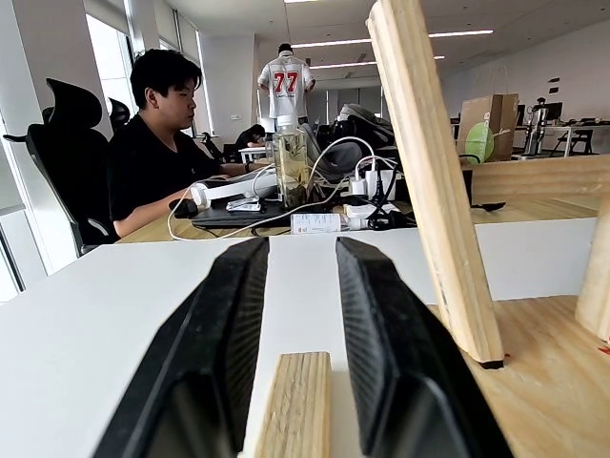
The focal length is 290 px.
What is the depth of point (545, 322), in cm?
20.7
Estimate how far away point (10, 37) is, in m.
1.052
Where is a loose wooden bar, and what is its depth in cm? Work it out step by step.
Pixel: (295, 405)
Opposite edges: (265, 405), (330, 405)
Span in pixels = 330 - 265 = 65 px
Physical span: about 3.8 cm
Distance from the camera = focal length * physical span / span in pixels = 290 * 3.8 / 65 = 17.0 cm
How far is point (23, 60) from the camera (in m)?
1.087
